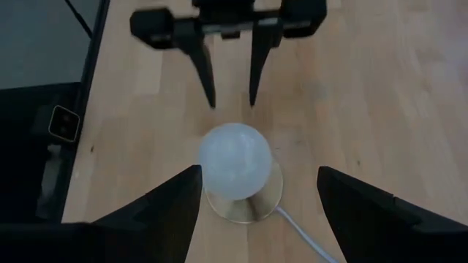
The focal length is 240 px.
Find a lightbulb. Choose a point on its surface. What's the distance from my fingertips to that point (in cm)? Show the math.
Where the fingertips would meet: at (259, 173), depth ≈ 10.9 cm
Lightbulb: at (235, 157), depth ≈ 16.4 cm
Ahead = object depth - fingertip depth = 16.4 - 10.9 = 5.5 cm
Right of the fingertips ≈ -1.2 cm
Down from the fingertips ≈ -0.1 cm
Straight-line distance = √(ahead² + right² + down²) = √(5.5² + (-1.2)² + (-0.1)²) = 5.6 cm
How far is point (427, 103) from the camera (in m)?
0.315
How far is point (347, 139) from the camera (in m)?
0.310
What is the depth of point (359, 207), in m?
0.075
